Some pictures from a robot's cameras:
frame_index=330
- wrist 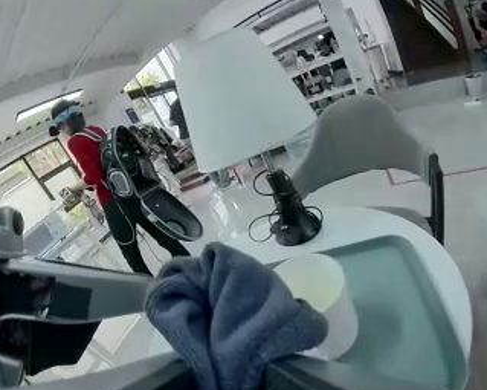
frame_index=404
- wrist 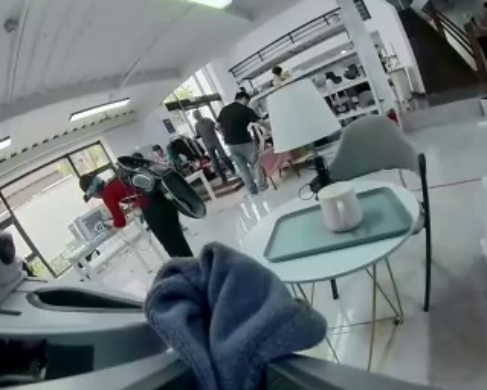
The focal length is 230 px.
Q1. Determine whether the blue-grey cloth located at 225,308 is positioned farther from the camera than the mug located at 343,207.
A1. No

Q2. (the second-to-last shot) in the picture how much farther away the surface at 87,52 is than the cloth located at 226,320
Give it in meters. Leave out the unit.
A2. 2.6

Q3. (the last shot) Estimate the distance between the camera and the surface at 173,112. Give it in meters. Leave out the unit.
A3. 4.9

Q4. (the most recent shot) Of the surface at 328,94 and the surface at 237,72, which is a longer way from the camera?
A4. surface at 237,72

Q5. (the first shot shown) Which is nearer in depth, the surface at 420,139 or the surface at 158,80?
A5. surface at 420,139

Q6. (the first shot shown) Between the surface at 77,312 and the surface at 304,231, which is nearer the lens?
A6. surface at 77,312

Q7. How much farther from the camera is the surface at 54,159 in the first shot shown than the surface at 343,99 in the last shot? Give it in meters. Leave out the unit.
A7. 0.5

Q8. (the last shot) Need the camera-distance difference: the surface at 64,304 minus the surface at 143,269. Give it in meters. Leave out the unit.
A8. -2.5

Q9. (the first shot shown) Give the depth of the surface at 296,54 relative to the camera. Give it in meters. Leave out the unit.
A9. 3.1

